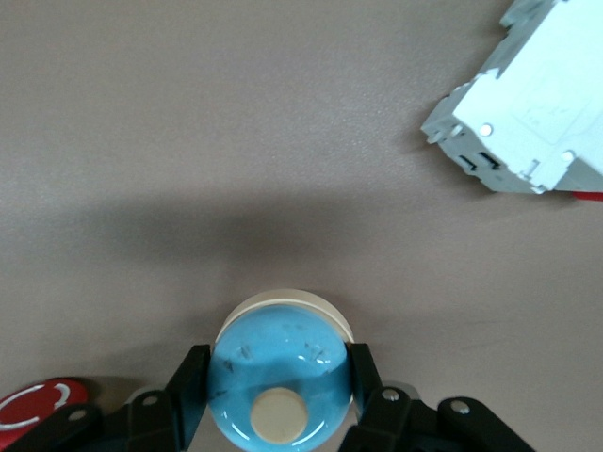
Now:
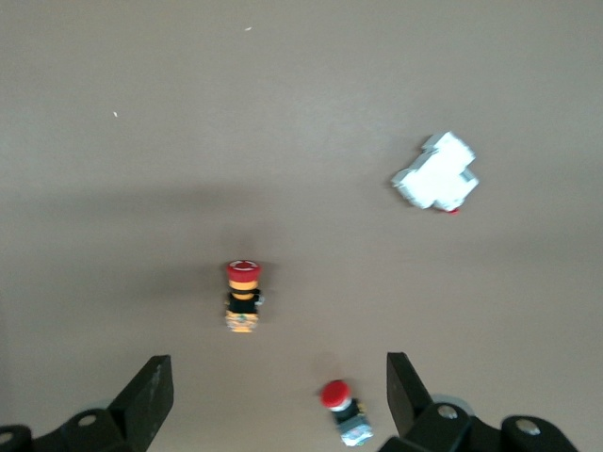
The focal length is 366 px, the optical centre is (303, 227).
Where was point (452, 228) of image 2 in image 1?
out of view
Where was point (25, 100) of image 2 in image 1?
out of view
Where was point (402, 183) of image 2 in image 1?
[458, 118]
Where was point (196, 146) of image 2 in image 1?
out of view
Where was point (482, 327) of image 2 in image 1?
out of view
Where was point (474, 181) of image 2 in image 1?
out of view
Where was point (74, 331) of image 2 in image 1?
out of view
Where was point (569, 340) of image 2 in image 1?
out of view
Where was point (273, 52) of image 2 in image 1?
out of view
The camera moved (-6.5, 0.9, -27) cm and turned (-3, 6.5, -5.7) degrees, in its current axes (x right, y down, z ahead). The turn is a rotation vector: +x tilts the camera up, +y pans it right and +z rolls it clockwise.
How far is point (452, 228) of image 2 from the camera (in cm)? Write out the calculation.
Same point in image 1: out of view, so can't triangulate
Estimated depth ≈ 44.2 cm
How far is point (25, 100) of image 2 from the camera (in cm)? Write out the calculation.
Same point in image 1: out of view, so can't triangulate
Estimated depth ≈ 37.4 cm
